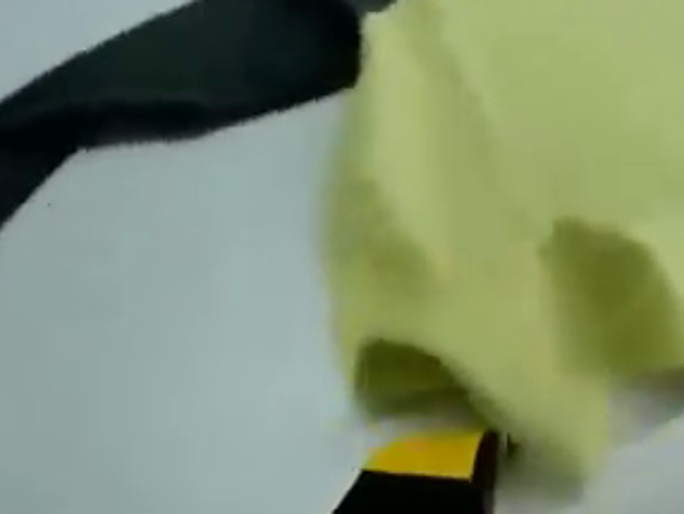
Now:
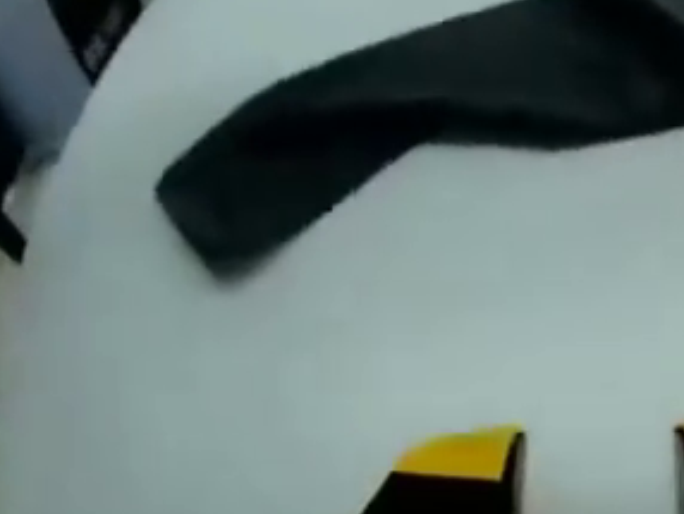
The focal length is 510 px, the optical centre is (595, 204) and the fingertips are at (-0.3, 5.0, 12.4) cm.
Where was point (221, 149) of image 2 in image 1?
out of view
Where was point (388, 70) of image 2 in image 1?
[81, 75]
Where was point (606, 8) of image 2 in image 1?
out of view
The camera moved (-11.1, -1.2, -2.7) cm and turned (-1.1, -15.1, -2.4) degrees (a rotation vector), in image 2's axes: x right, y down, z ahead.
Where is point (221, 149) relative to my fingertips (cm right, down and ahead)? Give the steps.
Same point in image 1: out of view, so can't triangulate
Estimated depth ≈ 20.5 cm
Right of the camera ≈ -18.9 cm
Down from the camera ≈ -2.8 cm
Offset = (right, down, depth) − fingertips = (-18.9, -2.8, 20.5) − (-0.3, 5.0, 12.4) = (-18.6, -7.8, 8.1) cm
Would the fingertips close on that exact spot? no
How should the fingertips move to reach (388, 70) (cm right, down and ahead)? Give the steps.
Same point in image 1: (81, 75)
Lens distortion: too large to triangulate
Estimated depth ≈ 23.9 cm
Right of the camera ≈ -10.6 cm
Down from the camera ≈ -6.9 cm
Offset = (right, down, depth) − fingertips = (-10.6, -6.9, 23.9) − (-0.3, 5.0, 12.4) = (-10.3, -11.9, 11.5) cm
Would the fingertips close on that exact spot? no
